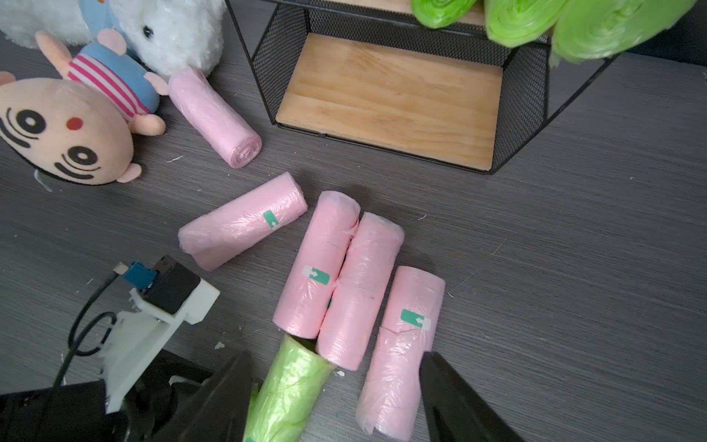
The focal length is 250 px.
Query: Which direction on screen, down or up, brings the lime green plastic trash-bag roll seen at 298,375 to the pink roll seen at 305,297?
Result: up
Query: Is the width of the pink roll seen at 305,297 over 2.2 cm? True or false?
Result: True.
